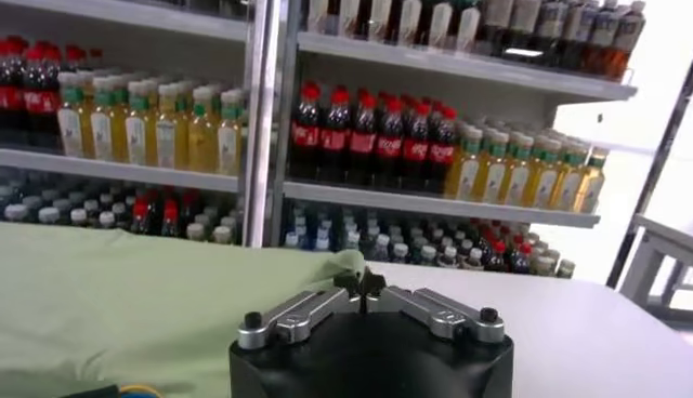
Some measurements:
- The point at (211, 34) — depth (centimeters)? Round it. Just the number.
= 82
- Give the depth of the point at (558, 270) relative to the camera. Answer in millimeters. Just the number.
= 1066
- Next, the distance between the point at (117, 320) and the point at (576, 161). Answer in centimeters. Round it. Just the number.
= 108
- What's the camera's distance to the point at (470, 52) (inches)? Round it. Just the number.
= 36
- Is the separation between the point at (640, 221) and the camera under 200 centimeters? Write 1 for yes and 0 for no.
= 1
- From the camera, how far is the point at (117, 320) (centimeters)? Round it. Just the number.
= 26
